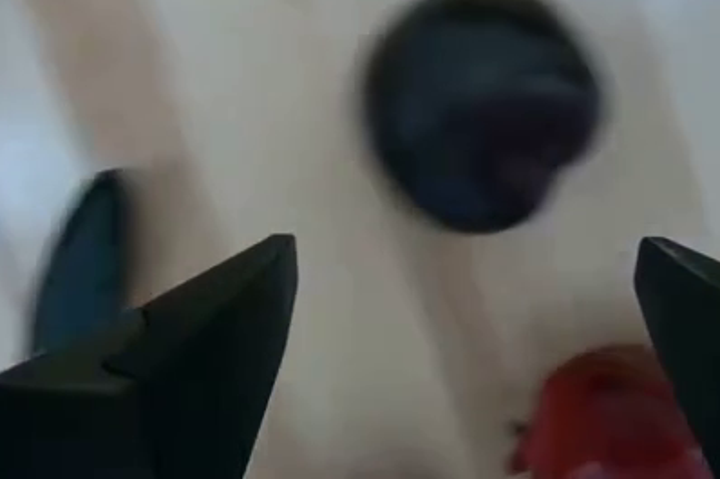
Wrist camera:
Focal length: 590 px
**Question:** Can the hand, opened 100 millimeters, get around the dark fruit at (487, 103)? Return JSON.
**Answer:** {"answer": true}

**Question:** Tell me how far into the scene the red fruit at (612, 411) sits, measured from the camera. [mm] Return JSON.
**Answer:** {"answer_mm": 137}

